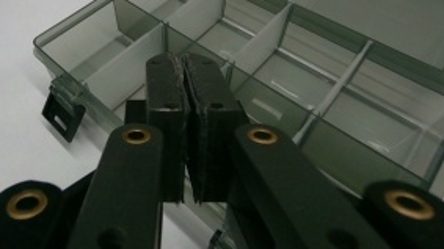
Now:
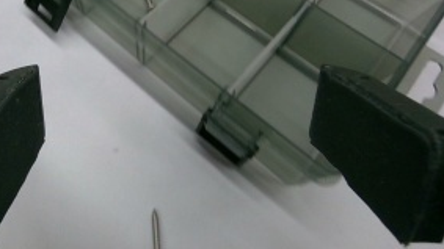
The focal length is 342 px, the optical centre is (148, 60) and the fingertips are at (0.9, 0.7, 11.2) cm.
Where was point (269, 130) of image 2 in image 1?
out of view
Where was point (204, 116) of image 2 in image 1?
[213, 238]
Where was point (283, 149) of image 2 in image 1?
out of view
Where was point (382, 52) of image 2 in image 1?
[398, 169]
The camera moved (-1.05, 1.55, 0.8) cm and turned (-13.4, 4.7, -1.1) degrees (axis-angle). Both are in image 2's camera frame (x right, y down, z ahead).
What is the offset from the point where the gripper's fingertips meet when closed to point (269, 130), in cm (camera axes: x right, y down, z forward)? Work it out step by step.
Match in image 1: out of view, so can't triangulate
Estimated depth ≈ 12.7 cm
Right of the camera = (x − centre x) × depth ÷ focal length = (269 − 148) × 12.7 ÷ 342 = 4.5 cm
Down from the camera = (y − centre y) × depth ÷ focal length = (130 − 60) × 12.7 ÷ 342 = 2.6 cm
From the fingertips = (right, down, depth) − fingertips = (4.5, 2.6, 12.7) − (0.9, 0.7, 11.2) = (3.6, 1.9, 1.5) cm
Between the fingers? no
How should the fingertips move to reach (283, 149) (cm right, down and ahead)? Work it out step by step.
Match in image 1: out of view, so can't triangulate
Estimated depth ≈ 12.7 cm
Right of the camera = (x − centre x) × depth ÷ focal length = (283 − 148) × 12.7 ÷ 342 = 5.0 cm
Down from the camera = (y − centre y) × depth ÷ focal length = (149 − 60) × 12.7 ÷ 342 = 3.3 cm
From the fingertips = (right, down, depth) − fingertips = (5.0, 3.3, 12.7) − (0.9, 0.7, 11.2) = (4.1, 2.6, 1.5) cm
Between the fingers? no
